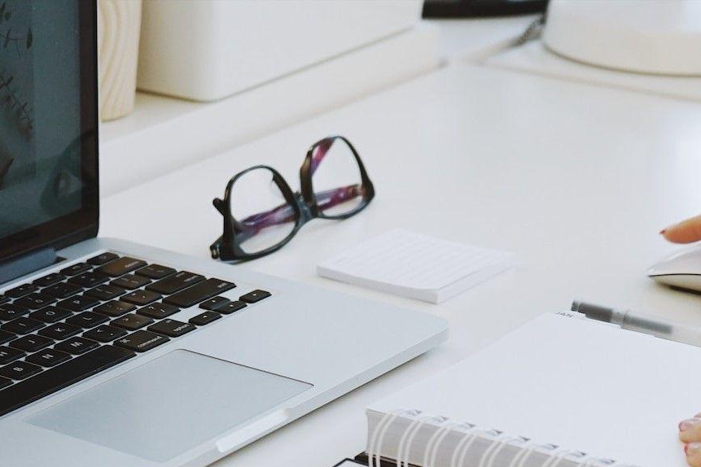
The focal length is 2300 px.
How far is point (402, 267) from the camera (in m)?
1.291
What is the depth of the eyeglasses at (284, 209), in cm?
135.9
